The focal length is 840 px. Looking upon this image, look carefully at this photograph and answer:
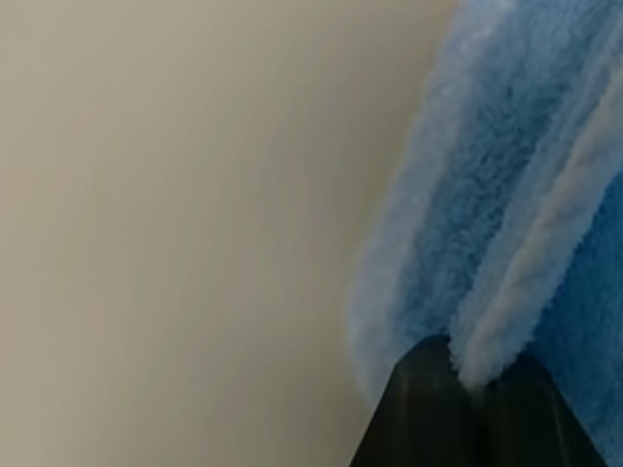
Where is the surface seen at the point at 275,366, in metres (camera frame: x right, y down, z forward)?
(-0.006, 0.023, 0.145)

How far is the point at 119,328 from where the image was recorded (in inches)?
6.25

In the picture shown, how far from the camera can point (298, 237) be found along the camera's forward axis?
0.144m

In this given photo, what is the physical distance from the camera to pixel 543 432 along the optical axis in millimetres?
86

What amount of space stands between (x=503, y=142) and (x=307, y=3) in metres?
0.049

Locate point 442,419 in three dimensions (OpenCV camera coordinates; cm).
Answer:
(1.5, 2.1, 9.0)

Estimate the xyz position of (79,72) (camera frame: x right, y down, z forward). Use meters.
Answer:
(-0.044, -0.031, 0.166)

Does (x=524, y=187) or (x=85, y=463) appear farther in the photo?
(x=85, y=463)

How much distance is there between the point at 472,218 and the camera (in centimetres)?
11.5

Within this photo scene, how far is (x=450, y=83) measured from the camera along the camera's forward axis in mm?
118

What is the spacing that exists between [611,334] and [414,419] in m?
0.036

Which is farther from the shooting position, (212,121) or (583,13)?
(212,121)

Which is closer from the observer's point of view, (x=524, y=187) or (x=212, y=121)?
(x=524, y=187)

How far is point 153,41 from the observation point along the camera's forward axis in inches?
6.26

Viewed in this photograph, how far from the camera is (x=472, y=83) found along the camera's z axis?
0.383 ft

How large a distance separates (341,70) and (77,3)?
5.8cm

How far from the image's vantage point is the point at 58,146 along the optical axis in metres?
0.167

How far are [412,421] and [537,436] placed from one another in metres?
0.013

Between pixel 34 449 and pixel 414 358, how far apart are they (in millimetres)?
95

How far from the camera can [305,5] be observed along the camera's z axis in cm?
14.6
